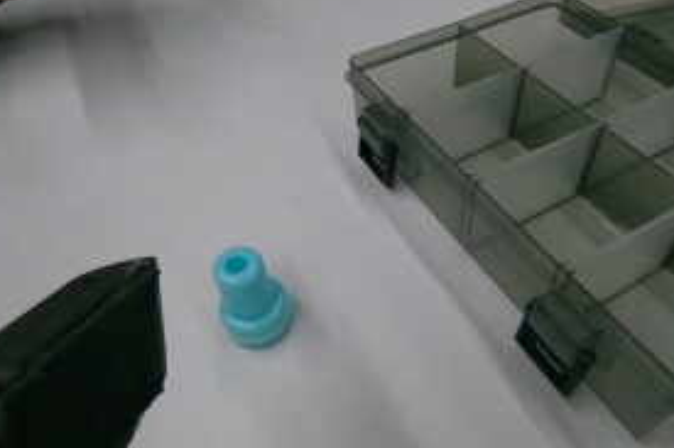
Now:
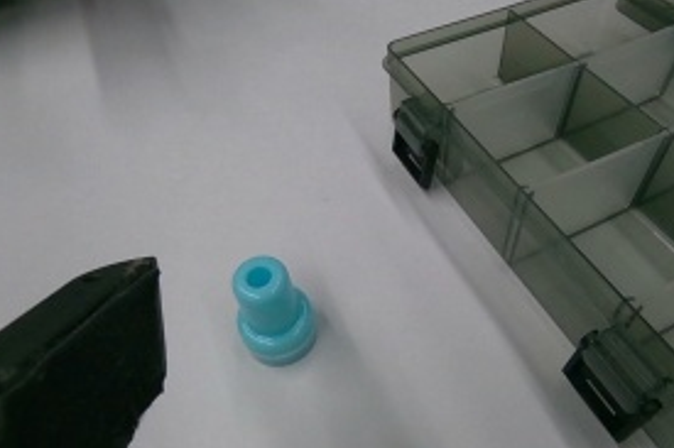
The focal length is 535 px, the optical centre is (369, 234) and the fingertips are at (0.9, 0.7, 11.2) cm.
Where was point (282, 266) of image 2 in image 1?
[257, 255]
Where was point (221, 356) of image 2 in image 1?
[205, 343]
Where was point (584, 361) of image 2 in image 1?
[531, 326]
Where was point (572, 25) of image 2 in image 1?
[517, 37]
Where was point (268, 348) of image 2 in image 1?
[247, 332]
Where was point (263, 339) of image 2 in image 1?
[242, 323]
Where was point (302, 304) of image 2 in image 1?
[278, 291]
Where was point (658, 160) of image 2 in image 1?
[593, 150]
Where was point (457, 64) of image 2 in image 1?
[415, 75]
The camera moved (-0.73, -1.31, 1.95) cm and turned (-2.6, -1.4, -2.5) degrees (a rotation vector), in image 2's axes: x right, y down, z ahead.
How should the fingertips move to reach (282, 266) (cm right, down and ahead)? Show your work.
Same point in image 1: (257, 255)
Lens distortion: small
Without the rotation = (257, 255) rotated by (2.6, 1.4, 2.5) degrees = (270, 226)
Parallax in y = 226 - 266 = -40 px
Pixels from centre = 226 - 234 = -8 px
Depth = (focal length · move down - pixels from centre · move ahead) / parallax = (535 · (-1.31) - (-8) · 1.95) / (-40) = (-700.85 - (-15.6)) / (-40) = -685.25 / (-40) = 17.1 cm
Right of the camera = (x - centre x) · depth / focal length = (282 - 369) · 17.1 / 535 = -2.8 cm
Down from the camera = (y - centre y) · depth / focal length = (266 - 234) · 17.1 / 535 = 1.0 cm
From the fingertips = (right, down, depth) - fingertips = (-2.8, 1.0, 17.1) - (0.9, 0.7, 11.2) = (-3.7, 0.3, 5.9) cm
Would closing now pinch that exact spot? no
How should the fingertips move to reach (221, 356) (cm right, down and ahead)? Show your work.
Same point in image 1: (205, 343)
Lens distortion: small
Without the rotation = (205, 343) rotated by (2.6, 1.4, 2.5) degrees = (216, 310)
Parallax in y = 310 - 356 = -46 px
Pixels from centre = 310 - 234 = 76 px
Depth = (focal length · move down - pixels from centre · move ahead) / parallax = (535 · (-1.31) - 76 · 1.95) / (-46) = (-700.85 - 148.2) / (-46) = -849.05 / (-46) = 18.5 cm
Right of the camera = (x - centre x) · depth / focal length = (221 - 369) · 18.5 / 535 = -5.1 cm
Down from the camera = (y - centre y) · depth / focal length = (356 - 234) · 18.5 / 535 = 4.2 cm
From the fingertips = (right, down, depth) - fingertips = (-5.1, 4.2, 18.5) - (0.9, 0.7, 11.2) = (-6.0, 3.5, 7.3) cm
Would closing now pinch that exact spot? no
